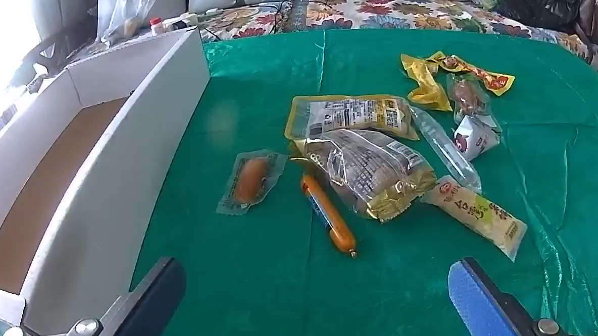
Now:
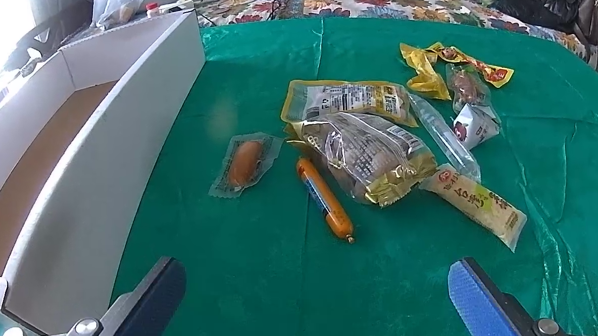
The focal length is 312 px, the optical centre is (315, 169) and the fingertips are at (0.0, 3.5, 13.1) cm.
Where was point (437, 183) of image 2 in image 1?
[438, 196]
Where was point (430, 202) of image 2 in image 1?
[430, 214]
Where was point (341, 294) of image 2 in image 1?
[344, 306]
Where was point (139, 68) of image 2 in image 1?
[147, 87]
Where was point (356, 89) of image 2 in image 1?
[358, 103]
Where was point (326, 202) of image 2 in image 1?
[329, 217]
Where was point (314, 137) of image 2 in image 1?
[316, 154]
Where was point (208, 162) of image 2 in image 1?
[215, 180]
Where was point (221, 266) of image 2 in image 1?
[228, 280]
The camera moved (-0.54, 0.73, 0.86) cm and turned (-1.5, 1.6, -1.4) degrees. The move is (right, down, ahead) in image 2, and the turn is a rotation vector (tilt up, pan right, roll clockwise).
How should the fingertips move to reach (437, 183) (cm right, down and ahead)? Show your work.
Same point in image 1: (438, 196)
Lens distortion: small
Without the rotation = (438, 196) rotated by (1.5, -1.6, 1.4) degrees = (427, 190)
Shift in x = 427 - 437 = -10 px
Pixels from centre = 427 - 315 = 112 px
Depth = (focal length × move right - pixels from centre × move ahead) / shift = (312 × (-0.54) - 112 × 0.86) / (-10) = (-168.48 - 96.32) / (-10) = -264.8 / (-10) = 26.5 cm
Right of the camera ≈ 11.0 cm
Down from the camera ≈ 1.3 cm
From the fingertips = (right, down, depth) - fingertips = (11.0, 1.3, 26.5) - (0.0, 3.5, 13.1) = (11.0, -2.2, 13.4) cm
Between the fingers? no
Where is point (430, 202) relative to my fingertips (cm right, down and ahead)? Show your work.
Same point in image 1: (430, 214)
Lens distortion: too large to triangulate
Depth by eye ≈ 26.4 cm
Right of the camera ≈ 10.3 cm
Down from the camera ≈ 3.0 cm
From the fingertips = (right, down, depth) - fingertips = (10.3, 3.0, 26.4) - (0.0, 3.5, 13.1) = (10.3, -0.5, 13.3) cm
Between the fingers? no
